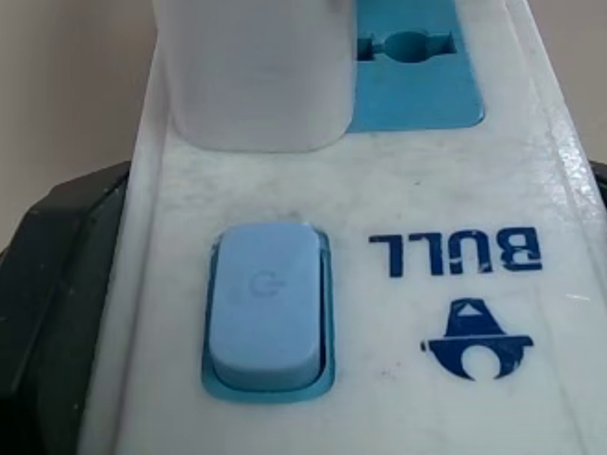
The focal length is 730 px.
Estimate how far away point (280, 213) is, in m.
0.085
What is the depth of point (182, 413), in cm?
6.9
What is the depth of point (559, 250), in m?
0.079
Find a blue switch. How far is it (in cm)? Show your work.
Pixel: (269, 307)
Edges: (263, 391), (267, 222)
Apparent span = √((267 - 263)² + (391 - 222)²) = 169 px
Actual span ≈ 1.8 cm
Depth = focal length × actual span / apparent span = 730 × 1.8 / 169 = 7.8 cm
